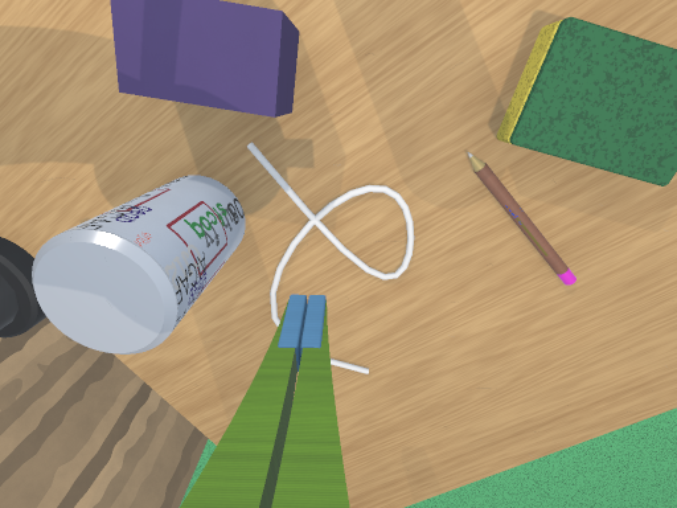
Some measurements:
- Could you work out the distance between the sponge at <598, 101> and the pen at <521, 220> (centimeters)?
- approx. 8.3 cm
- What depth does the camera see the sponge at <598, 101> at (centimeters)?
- approx. 20.3 cm
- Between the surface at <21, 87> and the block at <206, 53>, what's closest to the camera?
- the block at <206, 53>
